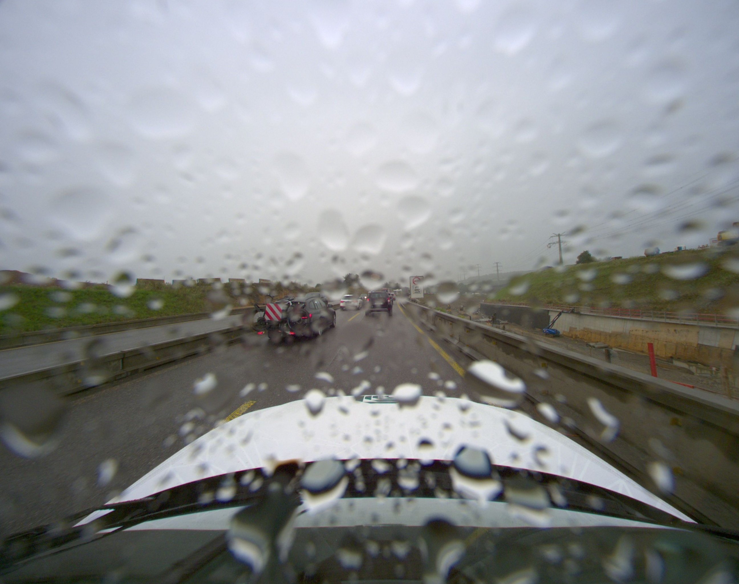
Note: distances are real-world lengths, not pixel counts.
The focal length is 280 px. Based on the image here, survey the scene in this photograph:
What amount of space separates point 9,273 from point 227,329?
3796cm

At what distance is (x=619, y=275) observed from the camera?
200ft

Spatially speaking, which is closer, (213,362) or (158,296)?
(213,362)

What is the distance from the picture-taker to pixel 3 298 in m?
15.7

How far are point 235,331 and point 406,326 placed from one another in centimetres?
1889

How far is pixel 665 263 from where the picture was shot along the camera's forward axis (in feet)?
172

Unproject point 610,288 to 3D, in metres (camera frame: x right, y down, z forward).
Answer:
(50.24, -0.38, 58.90)

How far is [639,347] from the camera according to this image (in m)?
41.0

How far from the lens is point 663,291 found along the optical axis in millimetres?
44985

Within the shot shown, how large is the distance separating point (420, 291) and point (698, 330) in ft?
117

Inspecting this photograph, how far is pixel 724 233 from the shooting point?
162ft

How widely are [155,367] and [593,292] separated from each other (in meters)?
79.3

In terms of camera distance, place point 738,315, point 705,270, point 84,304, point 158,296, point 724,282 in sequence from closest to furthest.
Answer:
1. point 84,304
2. point 158,296
3. point 738,315
4. point 724,282
5. point 705,270

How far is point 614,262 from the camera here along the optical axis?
75940 mm

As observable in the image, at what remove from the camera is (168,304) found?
982 inches

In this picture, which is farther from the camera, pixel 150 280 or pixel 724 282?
pixel 724 282

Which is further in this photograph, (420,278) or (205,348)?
(420,278)

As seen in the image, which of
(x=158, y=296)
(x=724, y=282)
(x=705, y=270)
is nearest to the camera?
(x=158, y=296)

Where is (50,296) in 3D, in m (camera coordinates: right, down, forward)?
(-21.14, 0.40, 18.00)

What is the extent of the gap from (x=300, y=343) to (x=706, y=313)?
46.8 meters

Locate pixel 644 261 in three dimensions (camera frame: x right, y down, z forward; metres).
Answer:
(57.69, -6.08, 59.22)

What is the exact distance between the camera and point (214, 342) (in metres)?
7.52

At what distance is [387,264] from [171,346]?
20073 mm
